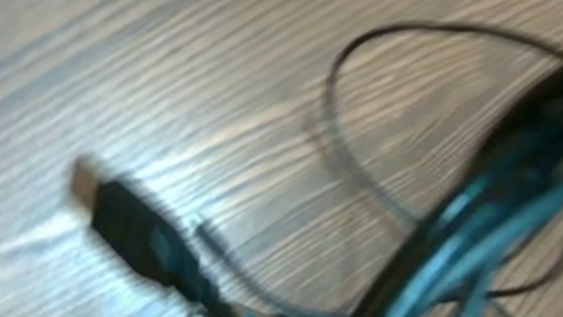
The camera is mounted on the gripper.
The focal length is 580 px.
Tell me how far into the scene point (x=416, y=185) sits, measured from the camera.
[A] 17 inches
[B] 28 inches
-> [A]
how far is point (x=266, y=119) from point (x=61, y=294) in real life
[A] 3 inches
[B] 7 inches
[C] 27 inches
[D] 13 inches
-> [B]
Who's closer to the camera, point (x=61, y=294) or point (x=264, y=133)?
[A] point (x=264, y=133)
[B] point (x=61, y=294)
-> [B]
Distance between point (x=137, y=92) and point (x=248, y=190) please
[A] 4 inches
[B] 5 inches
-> [A]
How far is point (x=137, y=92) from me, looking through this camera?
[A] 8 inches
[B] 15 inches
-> [B]
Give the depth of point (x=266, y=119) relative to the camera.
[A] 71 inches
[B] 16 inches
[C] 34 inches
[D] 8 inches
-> [B]
